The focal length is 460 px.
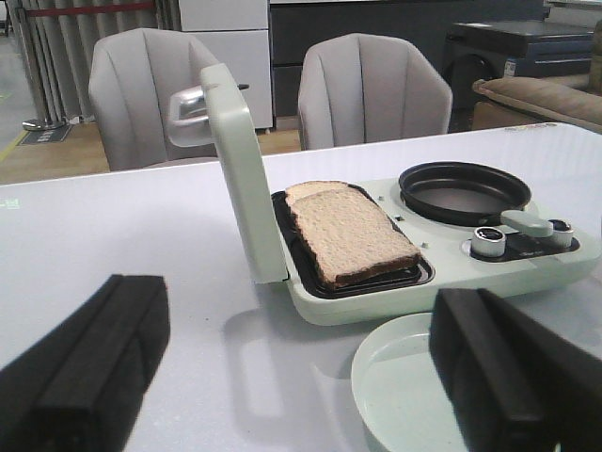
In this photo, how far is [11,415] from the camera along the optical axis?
66mm

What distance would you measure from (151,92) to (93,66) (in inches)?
8.30

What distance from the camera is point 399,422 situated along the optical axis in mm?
375

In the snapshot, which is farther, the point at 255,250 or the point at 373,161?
the point at 373,161

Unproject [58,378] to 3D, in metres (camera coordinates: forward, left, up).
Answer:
(0.074, 0.038, -0.027)

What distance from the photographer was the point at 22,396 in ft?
0.227

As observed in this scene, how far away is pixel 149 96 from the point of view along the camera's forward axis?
1649mm

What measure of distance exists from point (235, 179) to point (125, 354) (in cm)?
26.2

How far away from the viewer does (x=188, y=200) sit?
76.5 cm

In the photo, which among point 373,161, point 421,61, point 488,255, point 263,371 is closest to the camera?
point 263,371

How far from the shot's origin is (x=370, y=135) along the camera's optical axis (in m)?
1.482

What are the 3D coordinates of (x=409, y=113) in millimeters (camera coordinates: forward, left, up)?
(1439, -335, 285)

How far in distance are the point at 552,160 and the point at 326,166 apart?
0.437 meters

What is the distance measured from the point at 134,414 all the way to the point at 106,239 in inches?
24.34

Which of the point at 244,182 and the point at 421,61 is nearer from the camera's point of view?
the point at 244,182

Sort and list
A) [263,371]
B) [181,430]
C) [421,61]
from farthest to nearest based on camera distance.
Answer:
[421,61] > [263,371] > [181,430]

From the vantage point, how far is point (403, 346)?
1.468ft

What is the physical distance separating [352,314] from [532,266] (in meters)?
0.197

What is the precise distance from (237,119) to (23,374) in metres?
0.268

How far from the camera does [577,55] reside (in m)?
2.067

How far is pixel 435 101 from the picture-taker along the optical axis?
1389 mm

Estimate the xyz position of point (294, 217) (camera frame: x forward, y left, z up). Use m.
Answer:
(0.522, 0.008, -0.014)

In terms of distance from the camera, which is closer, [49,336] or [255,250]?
[49,336]
